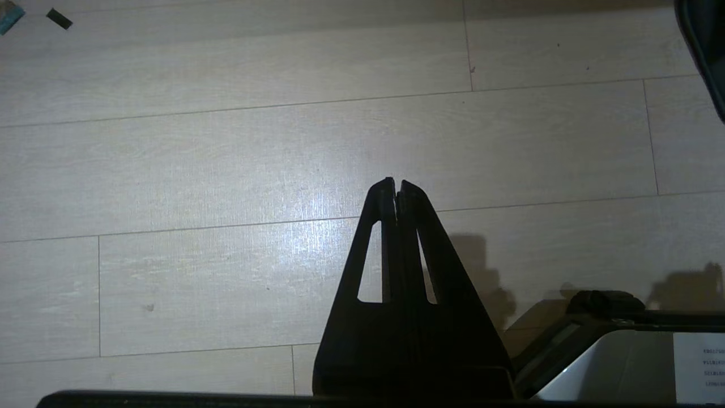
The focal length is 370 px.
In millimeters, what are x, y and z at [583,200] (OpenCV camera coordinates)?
(357, -11, 596)

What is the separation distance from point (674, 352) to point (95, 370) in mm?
775

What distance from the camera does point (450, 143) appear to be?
60.7 centimetres

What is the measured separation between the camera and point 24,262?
604 millimetres

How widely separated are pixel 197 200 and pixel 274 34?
30.9 centimetres

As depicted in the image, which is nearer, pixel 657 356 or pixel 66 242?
pixel 657 356

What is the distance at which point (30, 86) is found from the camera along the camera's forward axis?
2.055 feet

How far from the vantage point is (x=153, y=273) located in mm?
598

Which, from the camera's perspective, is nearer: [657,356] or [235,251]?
[657,356]

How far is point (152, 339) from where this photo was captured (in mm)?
590

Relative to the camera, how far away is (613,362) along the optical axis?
1.114ft

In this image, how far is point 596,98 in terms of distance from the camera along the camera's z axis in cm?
60.8

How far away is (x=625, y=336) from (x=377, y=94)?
1.538 ft

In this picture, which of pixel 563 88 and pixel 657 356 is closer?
pixel 657 356

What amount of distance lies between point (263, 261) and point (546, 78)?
21.96 inches

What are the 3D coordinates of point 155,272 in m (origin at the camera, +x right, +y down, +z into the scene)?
(-0.341, 0.107, 0.599)

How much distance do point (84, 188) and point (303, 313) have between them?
423 mm

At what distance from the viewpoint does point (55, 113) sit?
0.622 metres

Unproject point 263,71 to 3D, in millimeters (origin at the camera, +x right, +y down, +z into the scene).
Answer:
(-169, -229, 621)

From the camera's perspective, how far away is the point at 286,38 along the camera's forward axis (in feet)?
2.049

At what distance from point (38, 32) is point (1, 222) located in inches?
13.08
